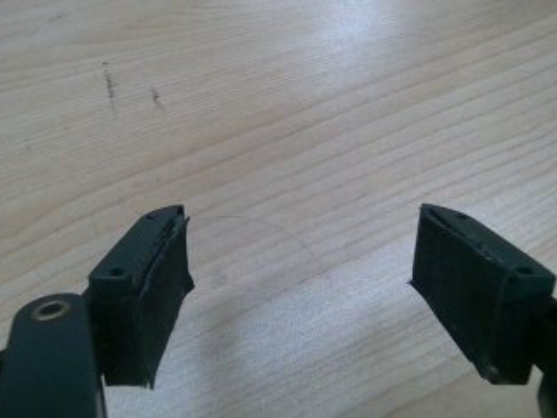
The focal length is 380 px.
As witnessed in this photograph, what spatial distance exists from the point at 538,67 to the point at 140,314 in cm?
21.4

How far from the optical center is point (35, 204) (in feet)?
0.52

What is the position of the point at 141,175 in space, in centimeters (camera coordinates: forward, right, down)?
(16.3, -6.0, -1.5)

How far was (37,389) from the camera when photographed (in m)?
0.05

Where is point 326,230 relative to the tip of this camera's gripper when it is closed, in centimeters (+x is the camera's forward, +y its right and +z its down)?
(3.4, 1.3, 0.1)

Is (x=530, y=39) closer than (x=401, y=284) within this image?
No

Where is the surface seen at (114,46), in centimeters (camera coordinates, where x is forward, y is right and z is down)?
(20.7, -9.2, -9.1)

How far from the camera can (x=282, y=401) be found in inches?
4.66

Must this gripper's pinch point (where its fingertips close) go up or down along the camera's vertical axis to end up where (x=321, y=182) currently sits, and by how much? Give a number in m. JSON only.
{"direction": "up", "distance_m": 0.019}

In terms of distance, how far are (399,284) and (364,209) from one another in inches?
1.26

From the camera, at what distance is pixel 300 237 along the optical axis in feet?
0.48

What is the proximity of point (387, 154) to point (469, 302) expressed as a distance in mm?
95

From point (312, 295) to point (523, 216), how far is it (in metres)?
0.09

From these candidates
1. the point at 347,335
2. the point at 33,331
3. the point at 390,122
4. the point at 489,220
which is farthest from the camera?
the point at 390,122

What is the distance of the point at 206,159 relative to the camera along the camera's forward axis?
16.6 centimetres

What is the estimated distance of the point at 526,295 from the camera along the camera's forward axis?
69 mm

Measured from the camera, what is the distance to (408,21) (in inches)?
8.23

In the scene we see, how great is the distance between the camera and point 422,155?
0.539 ft

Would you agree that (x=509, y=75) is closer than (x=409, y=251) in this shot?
No

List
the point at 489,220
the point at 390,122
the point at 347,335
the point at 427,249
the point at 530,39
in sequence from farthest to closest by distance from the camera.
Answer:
the point at 530,39, the point at 390,122, the point at 489,220, the point at 347,335, the point at 427,249

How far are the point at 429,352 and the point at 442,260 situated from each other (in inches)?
2.03

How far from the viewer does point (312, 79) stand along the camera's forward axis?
18.9 cm

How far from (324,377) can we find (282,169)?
83mm

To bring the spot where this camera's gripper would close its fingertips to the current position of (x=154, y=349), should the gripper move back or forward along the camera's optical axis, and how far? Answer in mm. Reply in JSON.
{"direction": "back", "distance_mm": 37}

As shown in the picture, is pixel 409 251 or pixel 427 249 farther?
pixel 409 251

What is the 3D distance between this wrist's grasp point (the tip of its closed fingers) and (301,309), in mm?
33

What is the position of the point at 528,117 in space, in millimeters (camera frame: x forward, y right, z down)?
(173, 112, -41)
